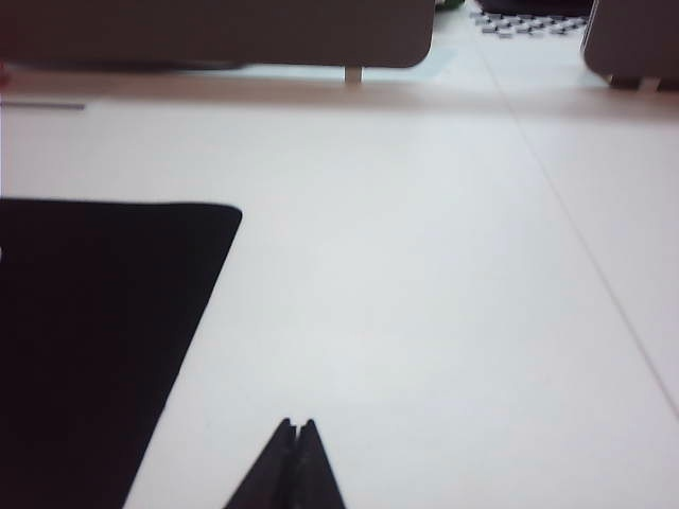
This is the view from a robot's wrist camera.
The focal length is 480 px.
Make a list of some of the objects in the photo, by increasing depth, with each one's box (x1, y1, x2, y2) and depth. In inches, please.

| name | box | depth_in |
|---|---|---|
| black mat | [0, 199, 241, 509] | 12.3 |
| gray desk divider panel | [582, 0, 679, 89] | 24.4 |
| gray desk divider panel | [0, 0, 435, 68] | 24.7 |

